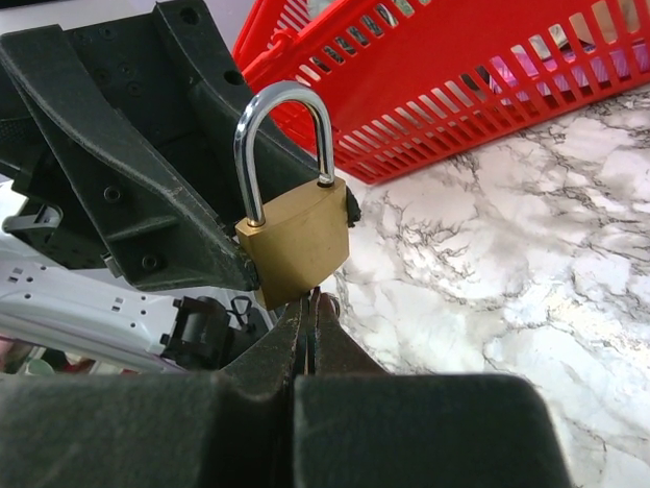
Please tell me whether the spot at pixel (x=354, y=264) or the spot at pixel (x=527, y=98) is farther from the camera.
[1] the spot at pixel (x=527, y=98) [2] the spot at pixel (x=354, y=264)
2

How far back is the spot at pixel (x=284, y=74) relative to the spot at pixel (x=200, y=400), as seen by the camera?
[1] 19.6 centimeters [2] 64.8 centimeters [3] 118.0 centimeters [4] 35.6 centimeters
4

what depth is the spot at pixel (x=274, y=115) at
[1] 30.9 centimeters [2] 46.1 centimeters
2

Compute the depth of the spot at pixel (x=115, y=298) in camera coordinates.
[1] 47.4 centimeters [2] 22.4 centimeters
1

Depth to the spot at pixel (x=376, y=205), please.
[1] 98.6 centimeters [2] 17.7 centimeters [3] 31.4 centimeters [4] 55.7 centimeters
4

